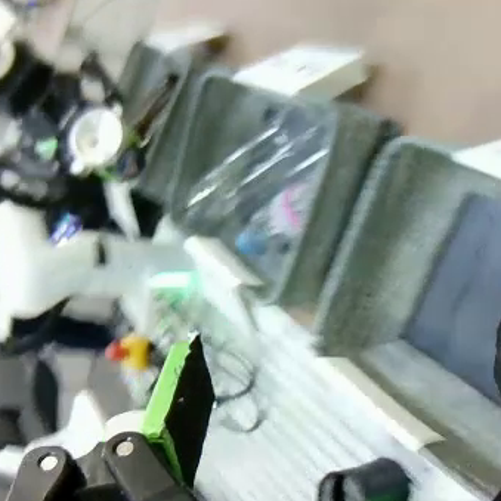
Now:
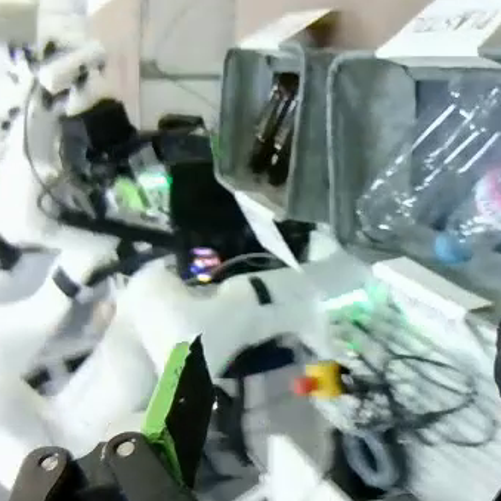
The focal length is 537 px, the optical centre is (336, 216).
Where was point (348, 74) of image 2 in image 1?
[215, 87]
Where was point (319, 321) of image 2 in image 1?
[144, 295]
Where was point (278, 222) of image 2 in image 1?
[132, 191]
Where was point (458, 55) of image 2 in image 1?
[284, 92]
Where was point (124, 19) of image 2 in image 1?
out of view
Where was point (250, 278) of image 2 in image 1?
[96, 236]
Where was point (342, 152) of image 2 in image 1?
[191, 146]
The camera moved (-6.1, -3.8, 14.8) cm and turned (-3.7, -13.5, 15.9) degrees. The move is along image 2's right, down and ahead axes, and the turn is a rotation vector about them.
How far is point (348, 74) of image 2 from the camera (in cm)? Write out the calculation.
Match in image 1: (215, 87)
Lens distortion: too large to triangulate
Depth ≈ 56.3 cm
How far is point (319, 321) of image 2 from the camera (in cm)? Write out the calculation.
Match in image 1: (144, 295)
Lens distortion: too large to triangulate
Depth ≈ 94.4 cm
